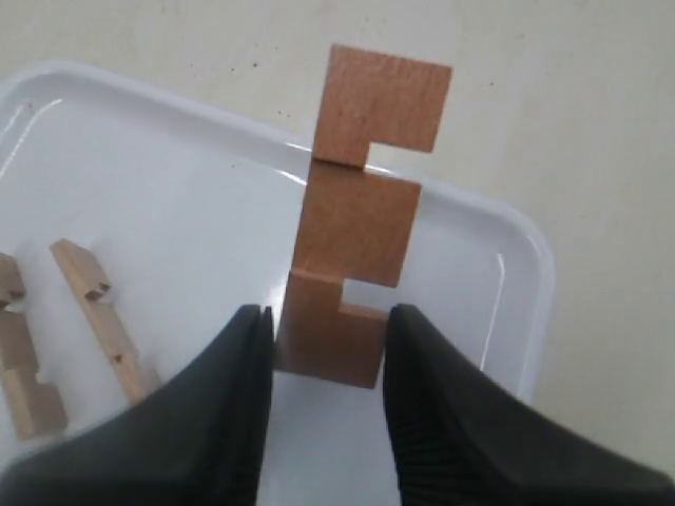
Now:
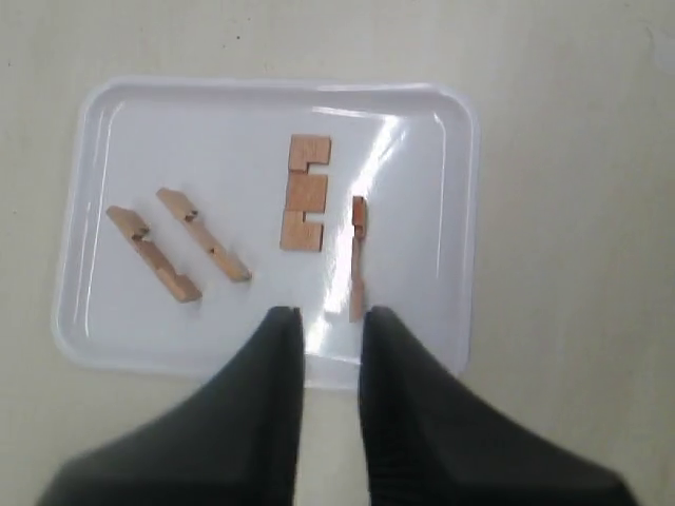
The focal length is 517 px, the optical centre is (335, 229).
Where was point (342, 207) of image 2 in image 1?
hidden
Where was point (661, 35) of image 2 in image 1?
out of view
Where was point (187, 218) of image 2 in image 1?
[90, 295]
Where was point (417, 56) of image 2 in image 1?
[487, 165]
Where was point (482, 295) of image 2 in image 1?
out of view
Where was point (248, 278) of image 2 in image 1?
hidden
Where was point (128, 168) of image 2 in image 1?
[28, 191]
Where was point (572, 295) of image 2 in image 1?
out of view
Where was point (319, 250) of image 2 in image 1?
hidden
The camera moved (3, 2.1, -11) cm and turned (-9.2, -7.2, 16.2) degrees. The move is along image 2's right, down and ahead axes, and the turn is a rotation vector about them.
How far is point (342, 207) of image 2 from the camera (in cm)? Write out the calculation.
Match in image 1: hidden, so can't triangulate
Estimated depth ≈ 32.5 cm
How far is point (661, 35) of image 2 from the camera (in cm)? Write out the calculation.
Match in image 1: out of view, so can't triangulate
Estimated depth ≈ 30.4 cm
